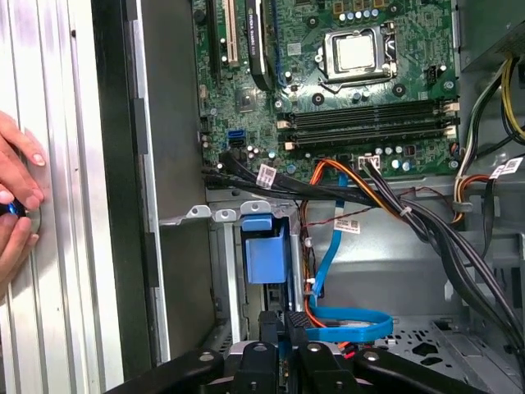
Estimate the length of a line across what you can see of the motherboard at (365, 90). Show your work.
Physical size ≈ 24.8 cm
Edge pixels: (198, 90), (457, 90)
Size in the image = 457 - 198 = 259 px
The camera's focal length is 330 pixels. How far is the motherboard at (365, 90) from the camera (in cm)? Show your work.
Distance from the camera = focal length * physical size / size in the image = 330 * 24.8 / 259 = 31.6 cm
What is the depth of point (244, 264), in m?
0.194
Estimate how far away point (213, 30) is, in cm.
32.5
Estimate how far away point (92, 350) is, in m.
0.392
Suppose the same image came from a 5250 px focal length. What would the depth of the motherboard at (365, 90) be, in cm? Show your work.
Distance from the camera = focal length * physical size / size in the image = 5250 * 24.8 / 259 = 502.7 cm
